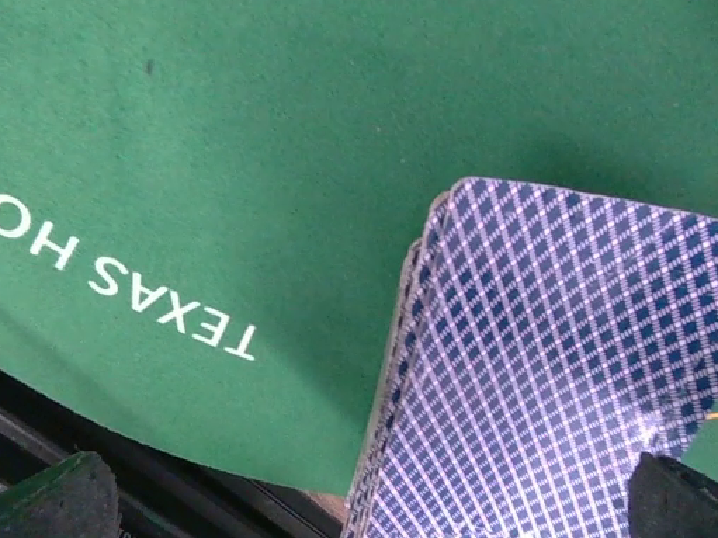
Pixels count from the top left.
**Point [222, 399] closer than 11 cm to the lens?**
No.

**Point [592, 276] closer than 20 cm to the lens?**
Yes.

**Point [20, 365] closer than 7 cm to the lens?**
No.

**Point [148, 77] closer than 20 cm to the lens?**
Yes.

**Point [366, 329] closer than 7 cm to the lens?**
No.

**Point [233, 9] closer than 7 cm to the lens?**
No.

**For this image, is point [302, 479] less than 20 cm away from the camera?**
Yes.

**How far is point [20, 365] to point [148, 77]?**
Approx. 8.7 cm.

